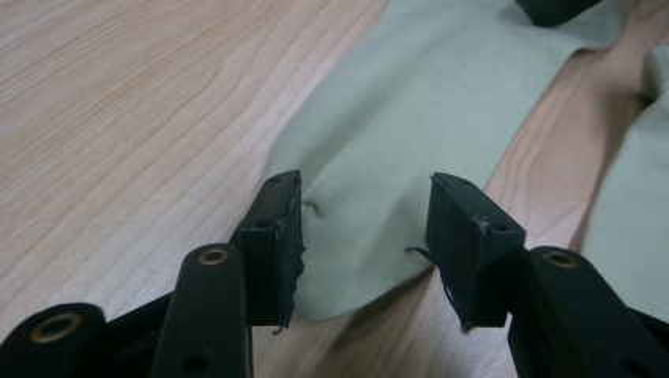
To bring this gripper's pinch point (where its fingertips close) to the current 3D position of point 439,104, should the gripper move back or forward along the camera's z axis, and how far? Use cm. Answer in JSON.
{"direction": "forward", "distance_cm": 1.9}

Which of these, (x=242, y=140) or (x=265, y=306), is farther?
(x=242, y=140)

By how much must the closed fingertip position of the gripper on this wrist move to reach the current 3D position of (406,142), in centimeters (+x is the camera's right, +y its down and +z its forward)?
(1.6, -2.4, 1.1)

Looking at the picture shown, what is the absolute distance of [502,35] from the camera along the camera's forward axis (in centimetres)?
14.9

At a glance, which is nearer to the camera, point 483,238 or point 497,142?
point 483,238

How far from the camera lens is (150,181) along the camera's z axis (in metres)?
0.116

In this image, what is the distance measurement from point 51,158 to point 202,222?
0.061 meters

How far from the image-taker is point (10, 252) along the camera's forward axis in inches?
4.15

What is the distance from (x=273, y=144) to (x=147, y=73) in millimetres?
62

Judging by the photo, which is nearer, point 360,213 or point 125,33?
point 360,213

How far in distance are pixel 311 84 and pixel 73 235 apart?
3.81 inches

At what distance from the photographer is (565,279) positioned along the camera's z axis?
6.0cm

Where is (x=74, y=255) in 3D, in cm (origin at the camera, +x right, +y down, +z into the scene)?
(-8.1, 2.1, 10.5)

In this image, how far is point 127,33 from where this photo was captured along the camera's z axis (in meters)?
0.144

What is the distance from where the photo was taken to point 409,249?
0.317 feet

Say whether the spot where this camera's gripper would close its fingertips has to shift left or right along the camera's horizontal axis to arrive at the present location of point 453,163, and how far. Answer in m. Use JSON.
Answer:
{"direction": "right", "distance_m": 0.033}

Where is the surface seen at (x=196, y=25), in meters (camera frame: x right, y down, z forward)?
(-0.059, -0.070, 0.146)

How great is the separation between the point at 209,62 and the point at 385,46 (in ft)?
0.235

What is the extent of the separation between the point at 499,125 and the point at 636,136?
0.052 metres

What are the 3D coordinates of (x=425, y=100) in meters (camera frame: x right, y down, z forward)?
(0.035, -0.035, 0.133)

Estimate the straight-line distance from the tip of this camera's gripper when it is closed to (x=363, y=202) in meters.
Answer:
0.012

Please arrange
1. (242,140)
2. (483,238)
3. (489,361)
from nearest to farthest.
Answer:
(483,238) → (489,361) → (242,140)

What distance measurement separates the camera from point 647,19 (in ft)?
0.510

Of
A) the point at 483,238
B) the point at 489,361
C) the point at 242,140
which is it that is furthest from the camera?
the point at 242,140

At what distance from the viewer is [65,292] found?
0.332 ft

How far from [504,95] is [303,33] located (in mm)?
86

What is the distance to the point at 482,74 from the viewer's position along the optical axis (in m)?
0.139
